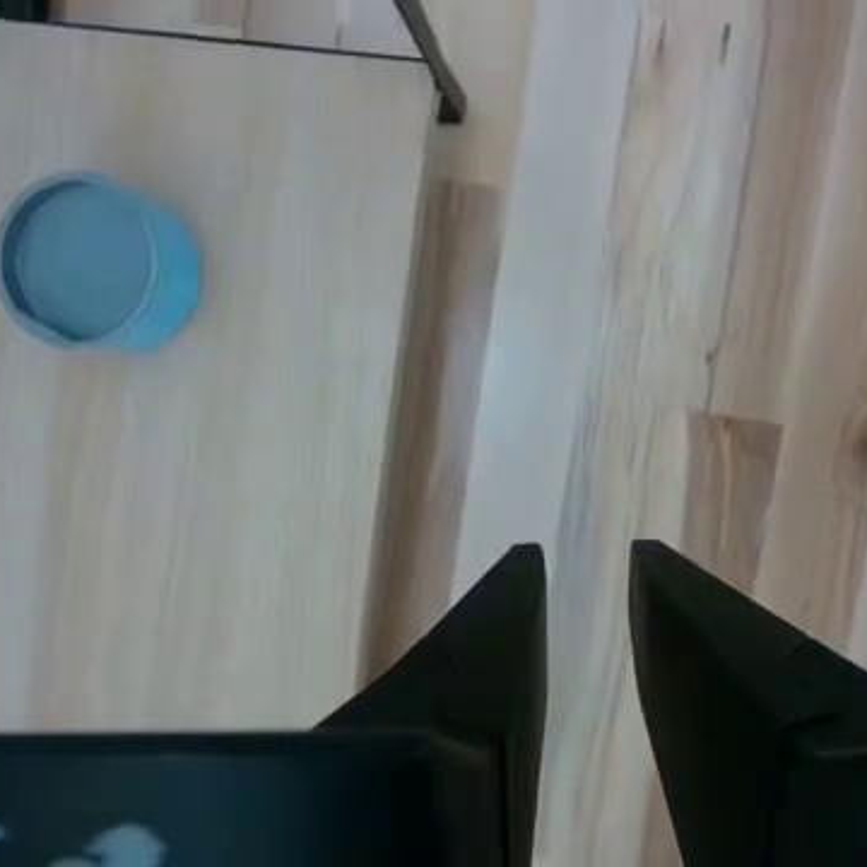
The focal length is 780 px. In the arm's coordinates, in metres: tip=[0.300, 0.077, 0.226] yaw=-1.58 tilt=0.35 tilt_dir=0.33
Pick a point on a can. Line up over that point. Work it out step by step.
Can: at (92, 261)
Going straight down, the gripper lands at: (604, 478)
Gap right in the image ≈ -0.189 m
Gap up in the image ≈ 0.084 m
Image right, in the arm's axes = (cos(yaw), sin(yaw)) = (cos(-1.58), sin(-1.58)) = (-0.009, -1.000)
Image up, in the arm's axes = (-sin(yaw), cos(yaw)) = (1.000, -0.009)
Move = gap right · image right + gap up · image up = -0.189 · (-0.009, -1.000) + 0.084 · (1.000, -0.009) = (0.086, 0.188) m
Target = tip + move = (0.300, 0.077) + (0.086, 0.188) = (0.386, 0.265) m
Distance to move = √(0.086² + 0.188²) = 0.207 m
Lined up before the move (within 0.02 m)? 0.207 ≥ 0.02, so no
